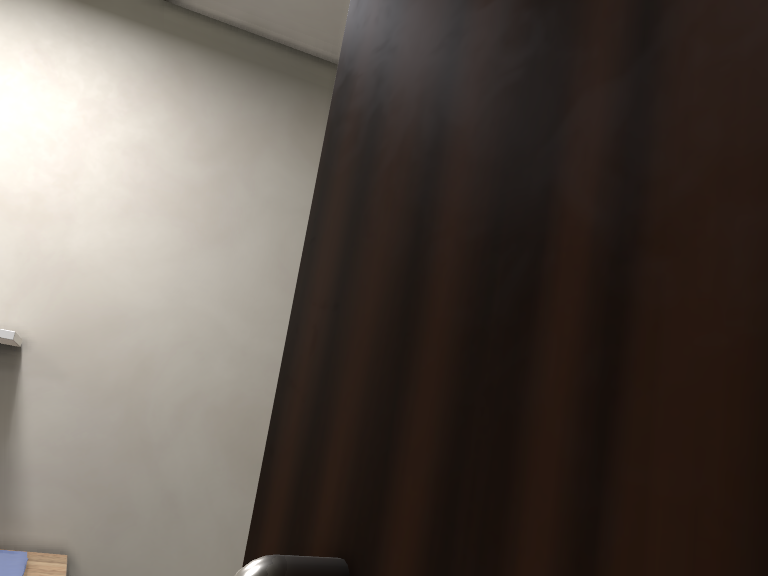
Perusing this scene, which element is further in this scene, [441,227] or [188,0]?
[188,0]

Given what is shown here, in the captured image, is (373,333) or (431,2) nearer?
(373,333)

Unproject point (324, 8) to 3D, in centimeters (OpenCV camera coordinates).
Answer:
(-18.3, -86.1, 216.1)

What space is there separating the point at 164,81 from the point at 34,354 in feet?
3.020

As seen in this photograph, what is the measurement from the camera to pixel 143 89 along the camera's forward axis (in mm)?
2186

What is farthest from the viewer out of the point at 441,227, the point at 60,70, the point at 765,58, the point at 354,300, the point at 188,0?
the point at 188,0

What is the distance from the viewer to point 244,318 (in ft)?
7.239

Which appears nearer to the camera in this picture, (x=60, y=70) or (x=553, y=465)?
(x=553, y=465)

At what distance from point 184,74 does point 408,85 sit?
2113 mm

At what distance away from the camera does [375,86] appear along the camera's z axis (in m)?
0.347

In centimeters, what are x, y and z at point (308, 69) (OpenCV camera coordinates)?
(-26.0, -75.4, 242.1)

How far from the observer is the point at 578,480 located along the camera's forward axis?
0.635 ft

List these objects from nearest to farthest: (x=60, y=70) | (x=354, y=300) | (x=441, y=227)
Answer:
(x=441, y=227) → (x=354, y=300) → (x=60, y=70)

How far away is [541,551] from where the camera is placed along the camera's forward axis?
0.197m

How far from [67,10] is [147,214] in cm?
66.4

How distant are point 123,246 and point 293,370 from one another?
190.9 centimetres

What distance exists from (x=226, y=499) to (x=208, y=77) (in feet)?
4.367

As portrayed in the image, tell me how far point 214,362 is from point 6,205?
73.6 cm

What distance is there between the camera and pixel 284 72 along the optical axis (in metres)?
2.383

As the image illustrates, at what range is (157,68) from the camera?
87.12 inches

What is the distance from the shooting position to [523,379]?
21.9cm

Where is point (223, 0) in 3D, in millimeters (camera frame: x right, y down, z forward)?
(-504, -903, 2203)

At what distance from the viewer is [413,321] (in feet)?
0.894
